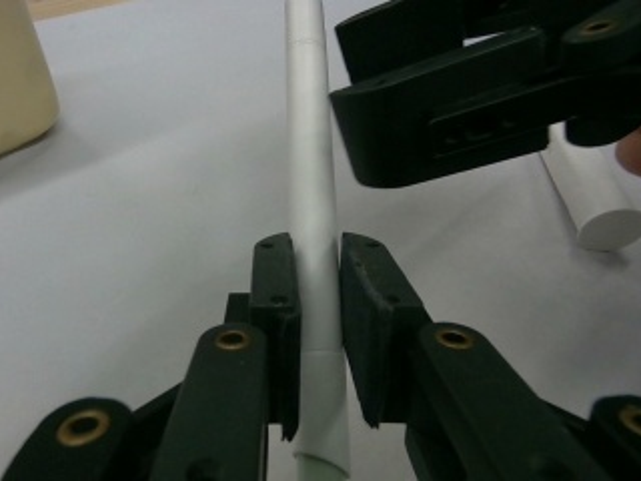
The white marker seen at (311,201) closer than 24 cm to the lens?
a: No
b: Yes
b
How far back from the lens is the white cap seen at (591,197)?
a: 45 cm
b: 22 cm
b
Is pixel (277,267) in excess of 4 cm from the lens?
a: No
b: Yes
b
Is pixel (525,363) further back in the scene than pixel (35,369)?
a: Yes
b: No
a
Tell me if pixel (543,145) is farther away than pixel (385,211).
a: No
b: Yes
a
